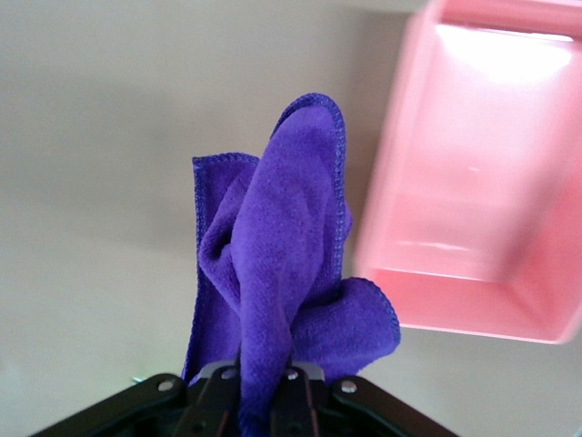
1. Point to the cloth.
(x=281, y=265)
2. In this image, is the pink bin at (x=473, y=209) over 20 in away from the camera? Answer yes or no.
no
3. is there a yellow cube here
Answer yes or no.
no
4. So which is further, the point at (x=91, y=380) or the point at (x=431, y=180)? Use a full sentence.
Given the point at (x=91, y=380) and the point at (x=431, y=180), the farther one from the lens is the point at (x=91, y=380).
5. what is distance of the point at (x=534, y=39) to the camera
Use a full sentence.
The point at (x=534, y=39) sits 13.8 in from the camera.
